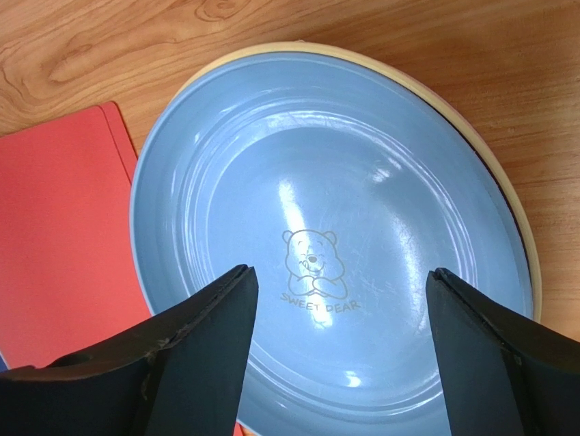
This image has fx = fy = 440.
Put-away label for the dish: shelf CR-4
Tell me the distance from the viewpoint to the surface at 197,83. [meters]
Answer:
Approx. 0.187m
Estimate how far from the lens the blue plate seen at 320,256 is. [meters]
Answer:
Approx. 0.212m
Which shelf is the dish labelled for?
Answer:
The dish is labelled for shelf CR-4.
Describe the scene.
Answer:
A shiny blue plate with a small bear drawing sits on a wood-grain surface, with a cream-coloured rim showing from beneath it. A flat red item lies to the left, and two dark gripper fingers reach in from the bottom.
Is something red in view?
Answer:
Yes, a flat red item is on the left.
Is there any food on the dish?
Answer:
No, it's empty.
